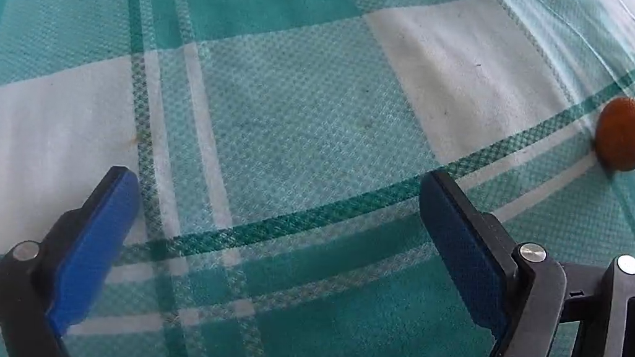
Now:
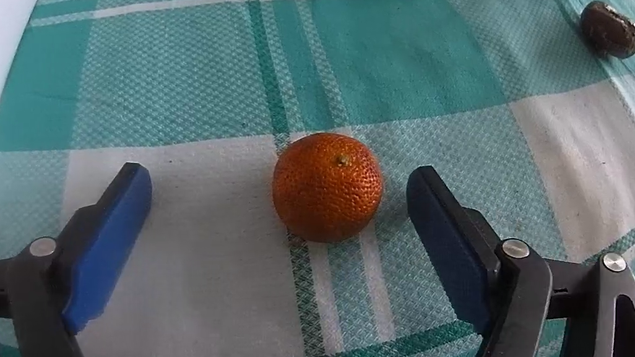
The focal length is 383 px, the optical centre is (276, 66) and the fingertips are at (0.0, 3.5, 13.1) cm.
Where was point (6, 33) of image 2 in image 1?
out of view
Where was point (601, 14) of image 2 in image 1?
out of view
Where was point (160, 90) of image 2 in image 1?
[52, 35]
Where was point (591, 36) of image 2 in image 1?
out of view
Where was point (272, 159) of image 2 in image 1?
[128, 74]
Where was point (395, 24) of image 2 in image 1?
out of view
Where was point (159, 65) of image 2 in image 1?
[53, 18]
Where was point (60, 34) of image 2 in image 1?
out of view
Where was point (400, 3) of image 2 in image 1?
out of view
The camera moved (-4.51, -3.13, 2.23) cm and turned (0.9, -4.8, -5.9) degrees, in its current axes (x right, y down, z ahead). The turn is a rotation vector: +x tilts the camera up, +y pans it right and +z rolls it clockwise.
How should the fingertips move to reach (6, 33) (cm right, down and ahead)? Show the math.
Same point in image 1: out of view, so can't triangulate
Depth by eye ≈ 14.7 cm
Right of the camera ≈ -12.7 cm
Down from the camera ≈ -1.6 cm
Offset = (right, down, depth) - fingertips = (-12.7, -1.6, 14.7) - (0.0, 3.5, 13.1) = (-12.7, -5.1, 1.6) cm
Would closing now pinch that exact spot? no
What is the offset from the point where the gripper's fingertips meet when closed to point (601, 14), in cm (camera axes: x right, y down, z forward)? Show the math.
Same point in image 1: out of view, so can't triangulate
Depth by eye ≈ 14.8 cm
Right of the camera ≈ 17.4 cm
Down from the camera ≈ -2.8 cm
Offset = (right, down, depth) - fingertips = (17.4, -2.8, 14.8) - (0.0, 3.5, 13.1) = (17.4, -6.3, 1.7) cm
Would closing now pinch that exact spot? no
